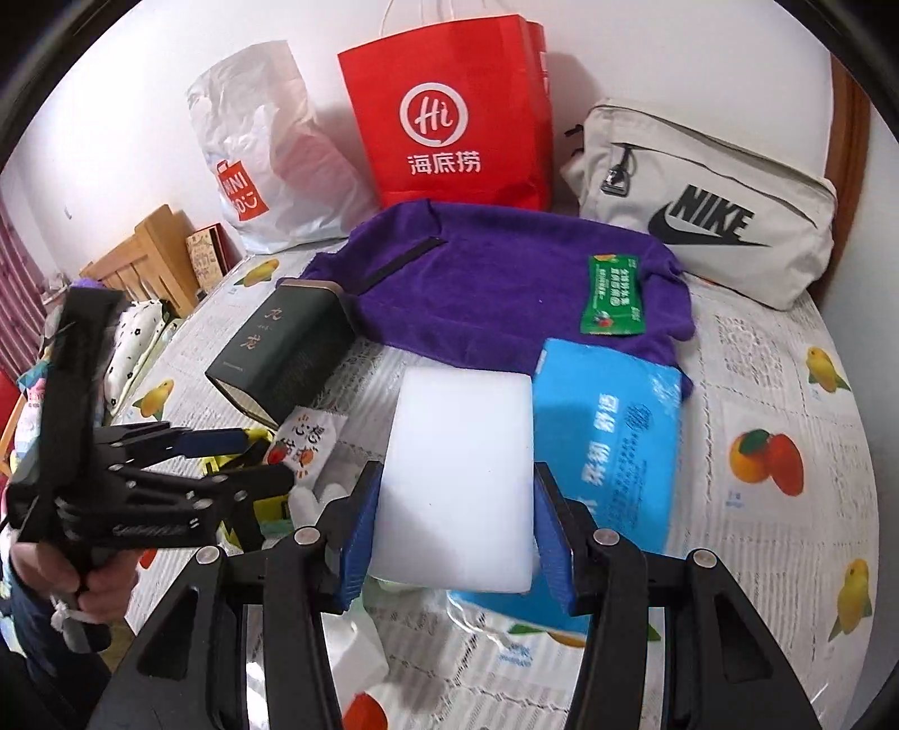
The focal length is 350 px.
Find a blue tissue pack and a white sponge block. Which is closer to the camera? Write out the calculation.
Blue tissue pack: pixel (607, 409), depth ≈ 16.3 cm
White sponge block: pixel (454, 520), depth ≈ 10.2 cm
Comparison: 10.2 < 16.3
Closer to the camera: white sponge block
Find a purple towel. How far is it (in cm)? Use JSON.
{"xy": [507, 282], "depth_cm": 32.6}
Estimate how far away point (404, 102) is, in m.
0.302
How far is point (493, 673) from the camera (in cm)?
13.5
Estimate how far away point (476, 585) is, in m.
0.091
